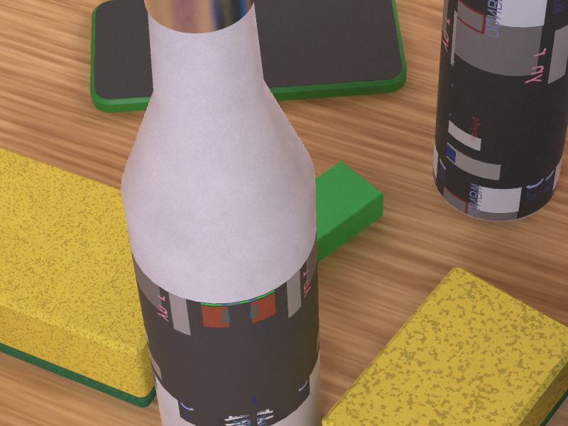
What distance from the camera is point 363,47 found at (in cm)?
68.6

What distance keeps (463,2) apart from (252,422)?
168 millimetres

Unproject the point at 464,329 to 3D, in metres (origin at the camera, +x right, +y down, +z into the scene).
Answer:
(0.066, 0.043, 0.552)

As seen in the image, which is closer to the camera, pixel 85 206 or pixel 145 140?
pixel 145 140

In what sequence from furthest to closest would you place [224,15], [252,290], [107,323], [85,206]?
[85,206] → [107,323] → [252,290] → [224,15]

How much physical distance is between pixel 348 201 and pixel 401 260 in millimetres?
32

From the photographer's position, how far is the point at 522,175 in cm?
60.2

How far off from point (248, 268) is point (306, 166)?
3.6cm

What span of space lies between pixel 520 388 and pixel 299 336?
91 mm

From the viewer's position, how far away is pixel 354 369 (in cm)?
58.4

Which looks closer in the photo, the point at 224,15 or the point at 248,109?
the point at 224,15

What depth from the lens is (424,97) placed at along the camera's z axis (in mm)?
676

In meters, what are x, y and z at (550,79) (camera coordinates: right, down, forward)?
(0.100, -0.050, 0.564)

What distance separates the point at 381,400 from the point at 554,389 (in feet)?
0.21

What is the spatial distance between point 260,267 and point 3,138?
24.9cm

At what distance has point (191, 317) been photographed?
0.47 metres

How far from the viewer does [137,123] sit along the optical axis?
0.67 metres

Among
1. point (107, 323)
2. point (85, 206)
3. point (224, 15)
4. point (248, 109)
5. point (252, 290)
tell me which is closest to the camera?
point (224, 15)

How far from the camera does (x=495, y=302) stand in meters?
0.56

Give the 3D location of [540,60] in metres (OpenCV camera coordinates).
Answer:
(0.094, -0.056, 0.553)

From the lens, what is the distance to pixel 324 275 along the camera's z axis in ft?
2.01

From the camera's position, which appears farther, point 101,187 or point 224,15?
point 101,187

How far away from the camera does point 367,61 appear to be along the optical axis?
680 mm
